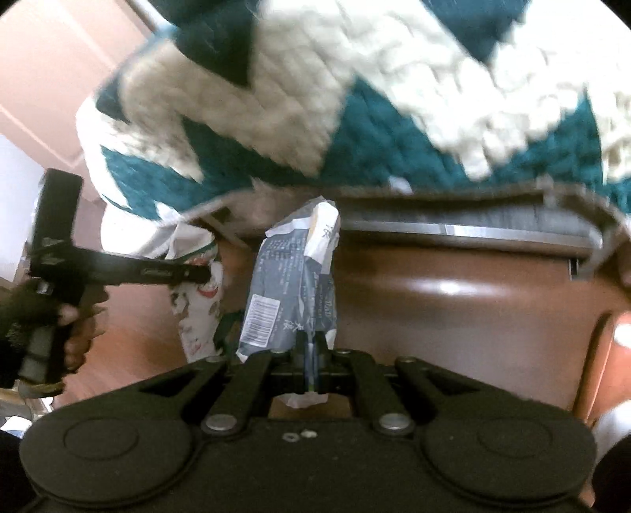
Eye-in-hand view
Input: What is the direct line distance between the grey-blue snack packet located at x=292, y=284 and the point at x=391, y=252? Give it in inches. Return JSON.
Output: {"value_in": 12.9}
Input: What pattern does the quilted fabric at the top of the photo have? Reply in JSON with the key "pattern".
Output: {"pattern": "teal and cream zigzag or triangular shapes"}
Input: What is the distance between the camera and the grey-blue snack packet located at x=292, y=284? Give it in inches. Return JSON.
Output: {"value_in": 5.3}
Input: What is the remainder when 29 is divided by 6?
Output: The remainder is 5.
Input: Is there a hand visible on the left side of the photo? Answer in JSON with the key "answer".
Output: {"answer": "yes"}
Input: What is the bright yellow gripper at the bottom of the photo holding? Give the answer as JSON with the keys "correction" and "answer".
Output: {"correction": "The gripper is black, not bright yellow.", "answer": "It is at a grey-blue packet, though whether it has a firm grip is hard to tell."}
